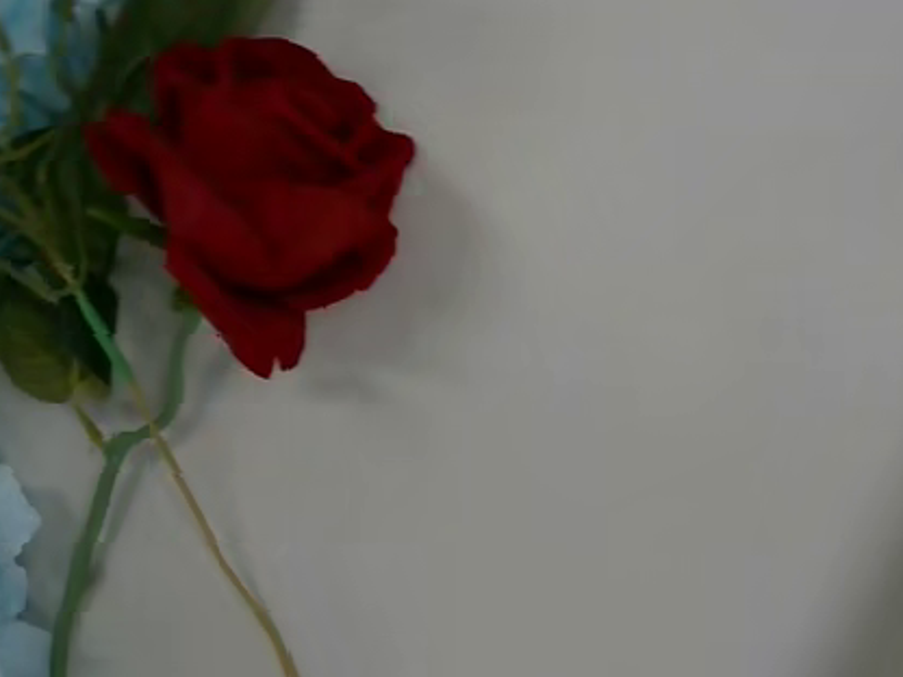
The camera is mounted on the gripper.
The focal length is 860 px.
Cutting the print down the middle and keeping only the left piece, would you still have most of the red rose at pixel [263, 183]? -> Yes
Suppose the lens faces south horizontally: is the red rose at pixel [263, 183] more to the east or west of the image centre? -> East
